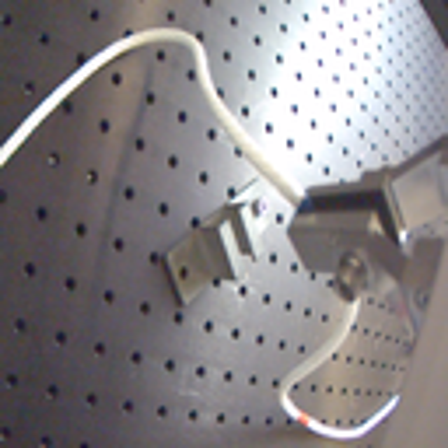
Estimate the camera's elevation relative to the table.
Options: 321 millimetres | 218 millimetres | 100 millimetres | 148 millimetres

218 millimetres

